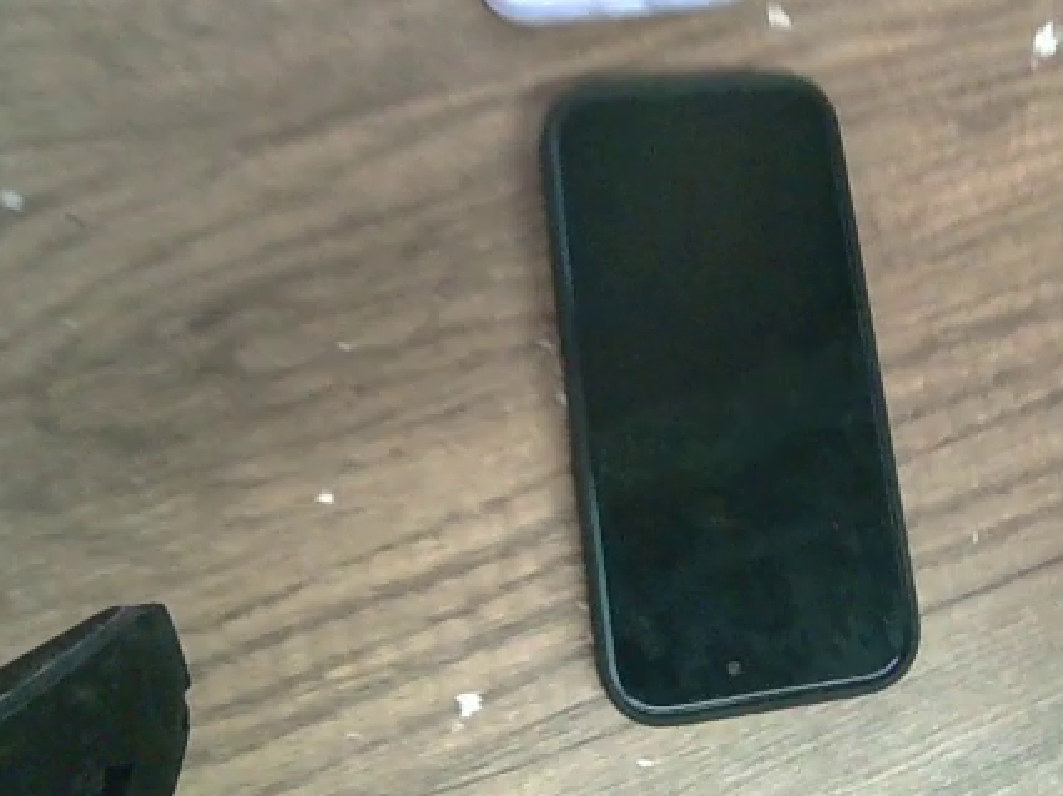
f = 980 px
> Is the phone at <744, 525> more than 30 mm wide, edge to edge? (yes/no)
Yes.
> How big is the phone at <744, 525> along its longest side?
Roughly 152 mm.
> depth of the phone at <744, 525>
Roughly 227 mm.
